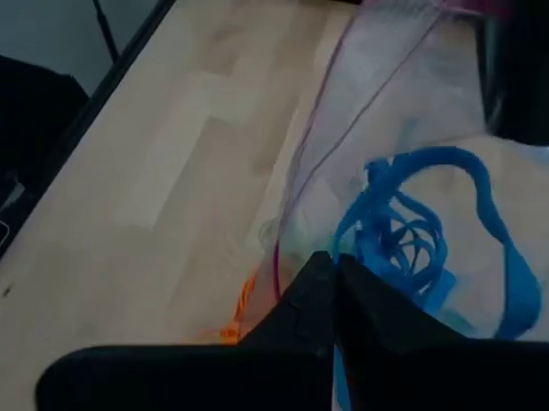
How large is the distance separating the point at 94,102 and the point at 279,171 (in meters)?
0.226

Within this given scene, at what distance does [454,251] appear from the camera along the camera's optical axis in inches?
12.39

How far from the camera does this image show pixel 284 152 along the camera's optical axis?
37.4cm

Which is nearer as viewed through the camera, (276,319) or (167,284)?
(276,319)

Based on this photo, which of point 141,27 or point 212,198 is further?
point 141,27

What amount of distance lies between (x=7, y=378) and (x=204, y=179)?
8.58 inches

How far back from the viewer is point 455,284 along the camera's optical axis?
30.1cm

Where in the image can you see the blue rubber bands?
[428, 233]

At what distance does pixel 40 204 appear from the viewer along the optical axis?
0.360 metres

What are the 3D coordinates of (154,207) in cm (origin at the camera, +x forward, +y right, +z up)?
(35.2, -11.1, -0.2)

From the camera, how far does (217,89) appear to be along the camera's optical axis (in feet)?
1.379

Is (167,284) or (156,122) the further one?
(156,122)

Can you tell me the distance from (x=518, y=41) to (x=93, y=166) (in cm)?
38.3

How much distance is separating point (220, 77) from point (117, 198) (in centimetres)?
17.9

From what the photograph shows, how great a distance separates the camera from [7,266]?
332 millimetres

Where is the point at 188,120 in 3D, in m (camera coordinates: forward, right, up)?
(0.400, -0.091, 0.090)

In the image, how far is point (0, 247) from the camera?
333 millimetres

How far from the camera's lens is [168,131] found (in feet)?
1.294
